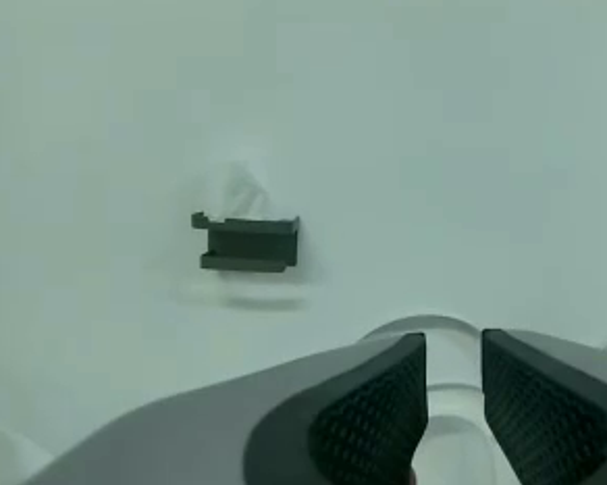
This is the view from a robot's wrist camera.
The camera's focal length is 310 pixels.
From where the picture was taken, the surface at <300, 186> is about 59.2cm away.
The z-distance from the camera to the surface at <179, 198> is 61.2cm.
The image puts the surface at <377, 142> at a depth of 56.7cm.
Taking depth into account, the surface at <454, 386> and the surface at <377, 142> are 45.6cm apart.
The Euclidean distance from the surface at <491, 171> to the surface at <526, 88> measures 22.5cm.
